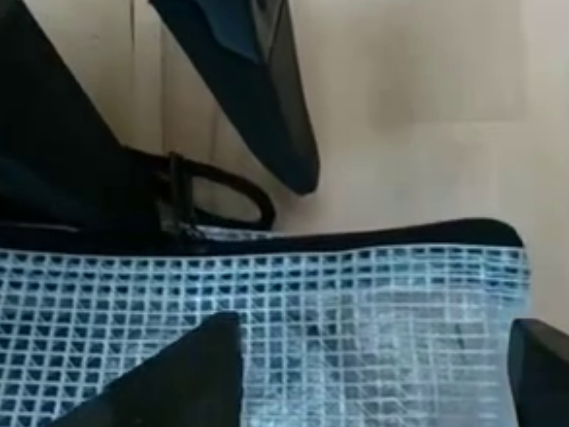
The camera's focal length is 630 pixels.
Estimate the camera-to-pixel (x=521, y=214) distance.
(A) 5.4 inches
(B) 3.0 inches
(A)

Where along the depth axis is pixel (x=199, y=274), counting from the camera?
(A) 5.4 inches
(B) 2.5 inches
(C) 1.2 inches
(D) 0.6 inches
(A)

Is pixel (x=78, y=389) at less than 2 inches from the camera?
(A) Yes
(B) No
(B)

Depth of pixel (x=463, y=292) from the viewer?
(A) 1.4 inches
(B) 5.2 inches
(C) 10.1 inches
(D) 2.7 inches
(B)

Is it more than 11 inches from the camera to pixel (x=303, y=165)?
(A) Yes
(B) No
(B)

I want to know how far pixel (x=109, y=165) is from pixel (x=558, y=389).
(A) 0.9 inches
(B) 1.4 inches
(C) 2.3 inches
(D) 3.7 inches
(D)

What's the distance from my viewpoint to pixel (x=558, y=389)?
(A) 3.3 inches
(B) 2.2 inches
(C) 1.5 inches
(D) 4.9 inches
(A)

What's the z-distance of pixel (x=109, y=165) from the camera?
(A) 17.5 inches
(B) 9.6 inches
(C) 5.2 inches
(C)

